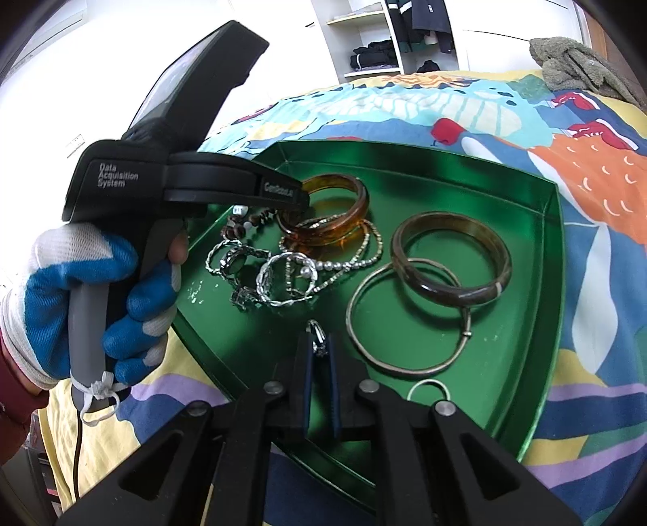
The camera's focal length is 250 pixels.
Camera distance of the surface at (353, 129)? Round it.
approximately 30 centimeters

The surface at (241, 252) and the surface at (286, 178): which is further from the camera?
the surface at (241, 252)

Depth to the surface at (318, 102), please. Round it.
approximately 51 centimeters

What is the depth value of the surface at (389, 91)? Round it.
approximately 43 centimeters

